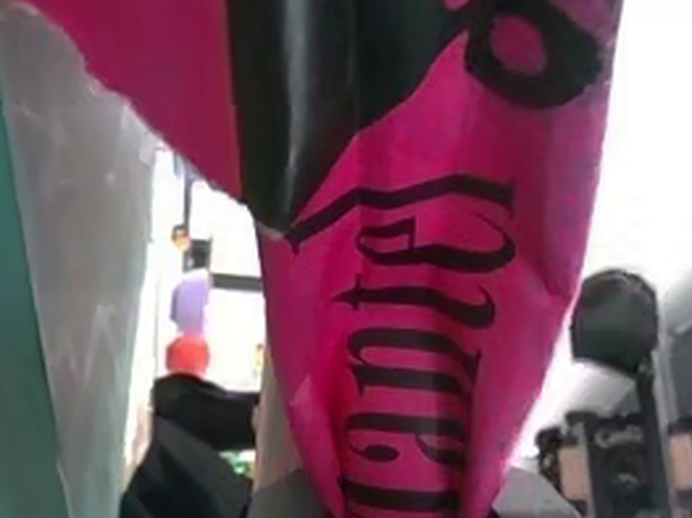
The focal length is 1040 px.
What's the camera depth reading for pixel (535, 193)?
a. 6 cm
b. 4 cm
a
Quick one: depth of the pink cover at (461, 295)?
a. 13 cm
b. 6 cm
b
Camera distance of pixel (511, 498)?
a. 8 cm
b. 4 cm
a
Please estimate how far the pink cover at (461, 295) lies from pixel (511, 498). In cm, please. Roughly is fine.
2 cm
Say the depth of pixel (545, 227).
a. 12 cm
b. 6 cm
b
